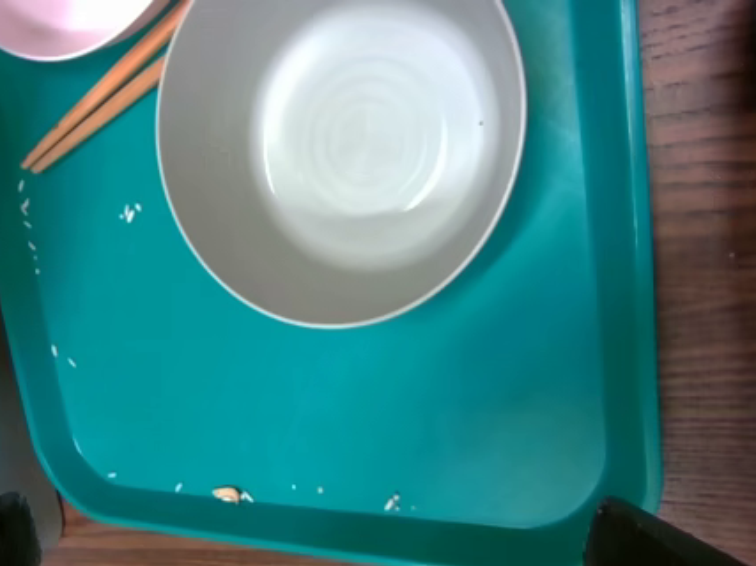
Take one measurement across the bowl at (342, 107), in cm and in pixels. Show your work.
Physical span ≈ 12.4 cm
Edges: (160, 163), (517, 163)
Span in pixels = 517 − 160 = 357 px
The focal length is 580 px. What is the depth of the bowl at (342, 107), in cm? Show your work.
Depth = focal length × physical span / span in pixels = 580 × 12.4 / 357 = 20.1 cm
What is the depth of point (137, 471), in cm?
30.6
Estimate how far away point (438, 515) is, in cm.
23.1
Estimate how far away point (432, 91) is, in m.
0.20
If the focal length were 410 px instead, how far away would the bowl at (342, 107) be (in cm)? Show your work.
Depth = focal length × physical span / span in pixels = 410 × 12.4 / 357 = 14.2 cm
